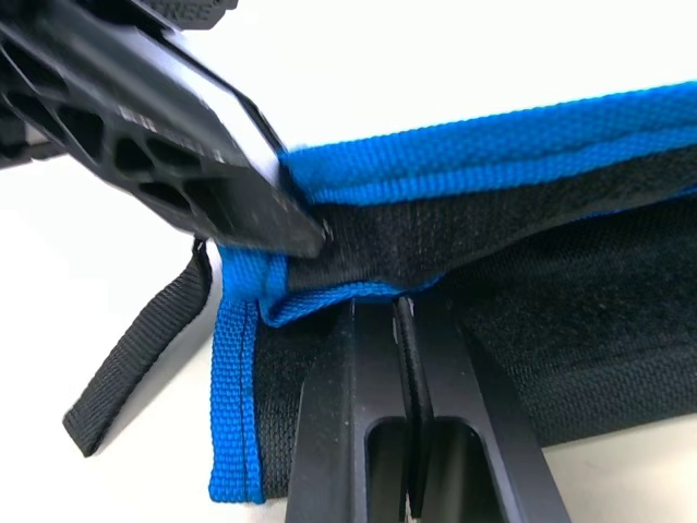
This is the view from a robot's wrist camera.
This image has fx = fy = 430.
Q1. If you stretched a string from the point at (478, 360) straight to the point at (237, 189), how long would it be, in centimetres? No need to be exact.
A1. 5 cm.

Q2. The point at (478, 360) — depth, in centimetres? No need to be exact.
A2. 7 cm.

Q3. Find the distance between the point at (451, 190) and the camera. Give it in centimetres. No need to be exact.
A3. 7 cm.

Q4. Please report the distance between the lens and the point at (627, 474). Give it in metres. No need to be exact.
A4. 0.08 m.

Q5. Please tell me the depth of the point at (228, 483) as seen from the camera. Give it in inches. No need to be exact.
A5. 3 in.

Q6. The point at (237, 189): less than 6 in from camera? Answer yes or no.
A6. Yes.

